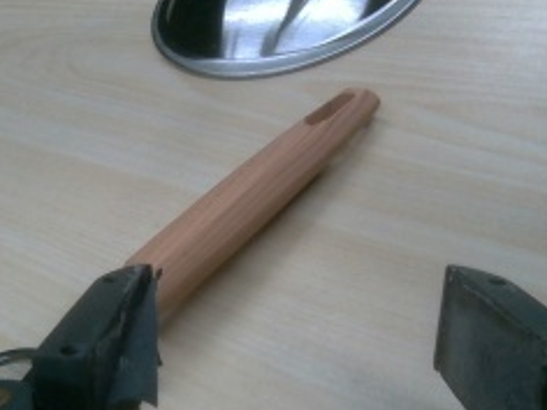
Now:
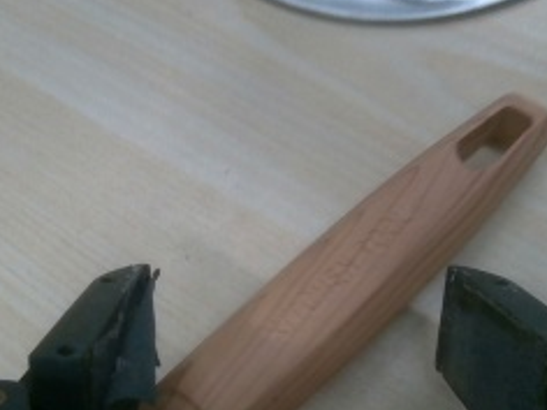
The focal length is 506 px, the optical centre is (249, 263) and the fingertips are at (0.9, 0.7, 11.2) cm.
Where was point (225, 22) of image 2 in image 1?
[181, 94]
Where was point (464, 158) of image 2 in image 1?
[312, 124]
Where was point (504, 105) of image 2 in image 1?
[344, 96]
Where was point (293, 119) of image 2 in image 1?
[223, 137]
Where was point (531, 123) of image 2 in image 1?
[354, 96]
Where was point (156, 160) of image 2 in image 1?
[137, 178]
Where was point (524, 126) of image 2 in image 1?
[349, 98]
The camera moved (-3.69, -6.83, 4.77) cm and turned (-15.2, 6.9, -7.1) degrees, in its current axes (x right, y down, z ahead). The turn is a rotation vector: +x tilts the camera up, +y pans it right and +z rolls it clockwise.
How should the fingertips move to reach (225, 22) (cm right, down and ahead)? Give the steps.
In image 1: (181, 94)
Lens distortion: small
With the camera's turn undone = (181, 94) rotated by (15.2, -6.9, 7.1) degrees = (137, -93)
Parallax in y = -93 - 22 = -115 px
Pixels from centre = -93 - 263 = -356 px
Depth = (focal length * move down - pixels from centre * move ahead) / parallax = (506 * (-6.83) - (-356) * 4.77) / (-115) = (-3455.98 - (-1698.12)) / (-115) = -1757.86 / (-115) = 15.3 cm
Right of the camera = (x - centre x) * depth / focal length = (225 - 249) * 15.3 / 506 = -0.7 cm
Down from the camera = (y - centre y) * depth / focal length = (22 - 263) * 15.3 / 506 = -7.3 cm
Offset = (right, down, depth) - fingertips = (-0.7, -7.3, 15.3) - (0.9, 0.7, 11.2) = (-1.6, -8.0, 4.1) cm
Between the fingers? no
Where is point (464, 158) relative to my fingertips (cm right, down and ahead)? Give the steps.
In image 1: (312, 124)
Lens distortion: small
With the camera's turn undone = (312, 124) rotated by (15.2, -6.9, 7.1) degrees = (282, -27)
Parallax in y = -27 - 158 = -185 px
Pixels from centre = -27 - 263 = -290 px
Depth = (focal length * move down - pixels from centre * move ahead) / parallax = (506 * (-6.83) - (-290) * 4.77) / (-185) = (-3455.98 - (-1383.3)) / (-185) = -2072.68 / (-185) = 11.2 cm
Right of the camera = (x - centre x) * depth / focal length = (464 - 249) * 11.2 / 506 = 4.8 cm
Down from the camera = (y - centre y) * depth / focal length = (158 - 263) * 11.2 / 506 = -2.3 cm
Offset = (right, down, depth) - fingertips = (4.8, -2.3, 11.2) - (0.9, 0.7, 11.2) = (3.9, -3.0, 0.0) cm
Between the fingers? no
